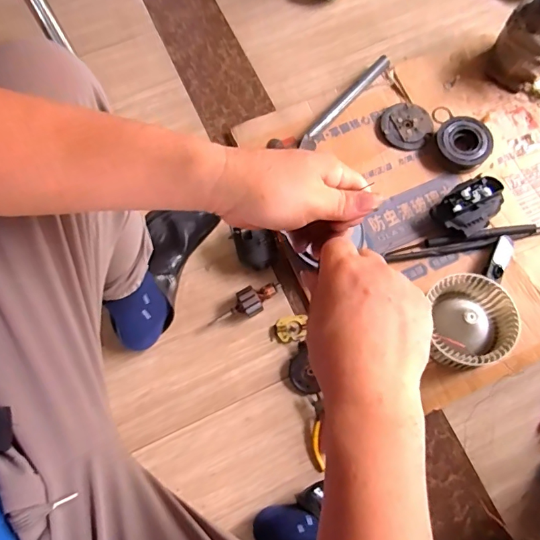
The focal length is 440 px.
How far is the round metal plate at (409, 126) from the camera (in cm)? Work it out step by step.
Edges: (377, 125), (433, 125)
True span: about 11.0 cm
Span in the image = 433 - 377 = 56 px
Depth = focal length * true span / span in the image = 440 * 11.0 / 56 = 86.4 cm
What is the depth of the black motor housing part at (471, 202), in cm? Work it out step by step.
Edges: (444, 231), (500, 181)
True span: about 13.5 cm
Span in the image = sqrt((500 - 444)^2 + (231 - 181)^2) = 75 px
Depth = focal length * true span / span in the image = 440 * 13.5 / 75 = 79.2 cm
